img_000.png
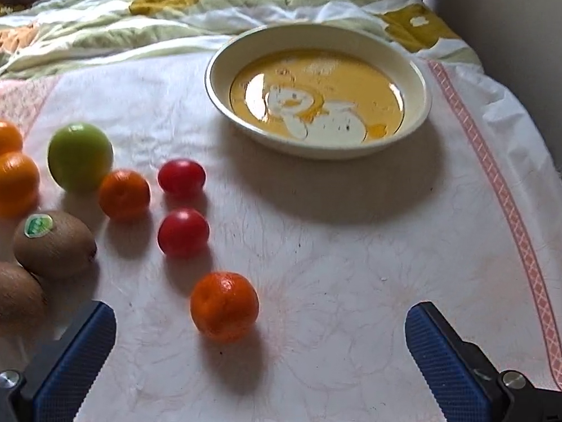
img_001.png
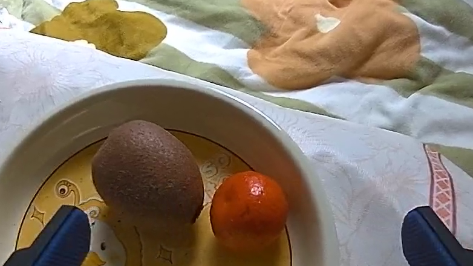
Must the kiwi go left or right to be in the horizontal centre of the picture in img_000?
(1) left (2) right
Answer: (2)
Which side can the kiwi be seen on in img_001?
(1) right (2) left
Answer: (2)
